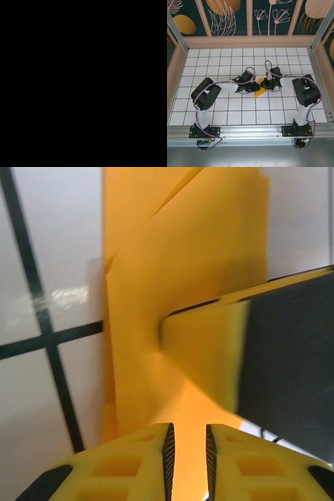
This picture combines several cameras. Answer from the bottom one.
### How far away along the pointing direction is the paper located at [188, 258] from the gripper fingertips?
around 4.9 centimeters

